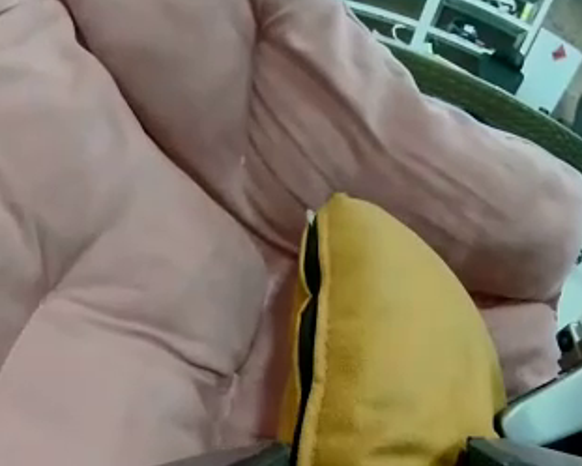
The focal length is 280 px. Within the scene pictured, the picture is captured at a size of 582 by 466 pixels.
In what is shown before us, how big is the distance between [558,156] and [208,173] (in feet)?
2.256

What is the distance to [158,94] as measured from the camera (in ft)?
0.694

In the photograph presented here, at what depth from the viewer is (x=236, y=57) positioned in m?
0.224

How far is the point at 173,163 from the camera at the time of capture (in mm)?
236

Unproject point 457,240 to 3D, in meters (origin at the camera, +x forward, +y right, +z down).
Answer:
(0.226, 0.146, 0.001)

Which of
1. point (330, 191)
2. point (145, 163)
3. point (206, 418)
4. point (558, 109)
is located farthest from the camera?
point (558, 109)

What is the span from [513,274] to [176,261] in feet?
1.013

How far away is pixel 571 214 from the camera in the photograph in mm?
205

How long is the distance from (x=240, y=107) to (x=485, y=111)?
0.543 meters

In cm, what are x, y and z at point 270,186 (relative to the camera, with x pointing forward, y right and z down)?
(25.5, -1.8, -4.0)

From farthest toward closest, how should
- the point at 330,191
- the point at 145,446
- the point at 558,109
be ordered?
the point at 558,109 → the point at 330,191 → the point at 145,446

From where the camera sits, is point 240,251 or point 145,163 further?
point 240,251

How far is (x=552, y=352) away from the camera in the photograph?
0.214 m

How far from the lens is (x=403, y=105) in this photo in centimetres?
22.1

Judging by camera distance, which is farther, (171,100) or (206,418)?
(171,100)

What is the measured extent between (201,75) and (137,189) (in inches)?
3.69

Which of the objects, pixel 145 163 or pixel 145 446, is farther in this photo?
pixel 145 163

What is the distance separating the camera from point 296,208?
25.5 centimetres

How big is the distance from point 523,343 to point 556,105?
3.334 meters

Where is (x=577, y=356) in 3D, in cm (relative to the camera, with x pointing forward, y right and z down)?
(13.0, 21.5, 8.6)

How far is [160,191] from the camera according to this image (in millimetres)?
212

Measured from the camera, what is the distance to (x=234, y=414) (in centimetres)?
19.6

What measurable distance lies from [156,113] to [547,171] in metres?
0.339
